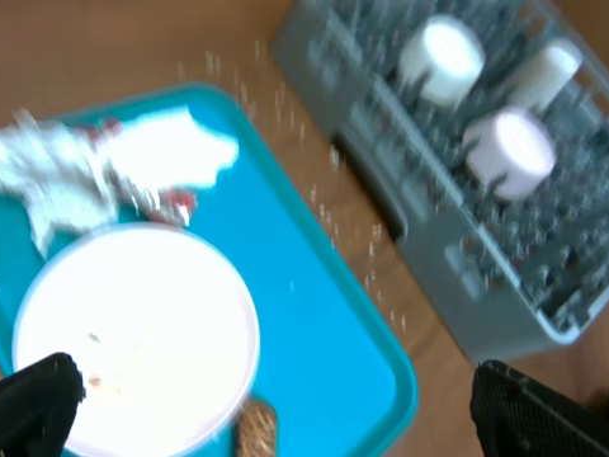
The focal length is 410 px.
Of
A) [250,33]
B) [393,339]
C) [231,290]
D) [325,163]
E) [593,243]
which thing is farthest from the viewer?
[593,243]

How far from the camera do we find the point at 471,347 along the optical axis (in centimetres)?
46.9

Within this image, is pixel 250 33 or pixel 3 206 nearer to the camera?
pixel 3 206

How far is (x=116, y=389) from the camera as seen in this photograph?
1.005ft

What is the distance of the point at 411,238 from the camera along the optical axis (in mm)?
480

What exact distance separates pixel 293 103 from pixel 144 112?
19.5cm

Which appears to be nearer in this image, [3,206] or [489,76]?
[3,206]

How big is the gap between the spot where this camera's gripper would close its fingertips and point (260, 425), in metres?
0.265

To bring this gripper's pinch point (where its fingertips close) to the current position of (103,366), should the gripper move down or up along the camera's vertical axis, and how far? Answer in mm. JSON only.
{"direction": "down", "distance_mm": 73}

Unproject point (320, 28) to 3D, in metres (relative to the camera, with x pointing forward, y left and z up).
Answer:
(0.478, -0.018, 0.231)

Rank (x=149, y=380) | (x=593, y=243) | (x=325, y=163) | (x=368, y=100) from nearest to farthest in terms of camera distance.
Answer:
1. (x=149, y=380)
2. (x=368, y=100)
3. (x=325, y=163)
4. (x=593, y=243)

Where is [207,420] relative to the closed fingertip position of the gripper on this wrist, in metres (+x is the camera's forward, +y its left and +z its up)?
(0.229, 0.070, -0.120)

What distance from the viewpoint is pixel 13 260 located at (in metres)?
0.316

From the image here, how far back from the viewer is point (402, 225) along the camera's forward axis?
482 millimetres

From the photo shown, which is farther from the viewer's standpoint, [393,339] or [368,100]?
[368,100]

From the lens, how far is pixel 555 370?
20.68 inches

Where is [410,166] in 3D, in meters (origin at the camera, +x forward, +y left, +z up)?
(0.453, -0.113, 0.066)

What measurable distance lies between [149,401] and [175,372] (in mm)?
29

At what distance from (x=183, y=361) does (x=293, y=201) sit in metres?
0.200

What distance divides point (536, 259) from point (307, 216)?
328 millimetres

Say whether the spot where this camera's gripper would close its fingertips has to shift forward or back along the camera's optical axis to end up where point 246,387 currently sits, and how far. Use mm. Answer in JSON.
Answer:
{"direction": "forward", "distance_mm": 245}

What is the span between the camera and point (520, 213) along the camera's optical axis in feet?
1.932

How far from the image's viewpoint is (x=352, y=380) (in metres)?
0.403

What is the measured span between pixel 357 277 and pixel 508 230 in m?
0.248

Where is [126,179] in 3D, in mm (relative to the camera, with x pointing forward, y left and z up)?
(347, 155, 42)

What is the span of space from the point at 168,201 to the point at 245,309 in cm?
11.7

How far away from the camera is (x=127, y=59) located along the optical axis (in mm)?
448
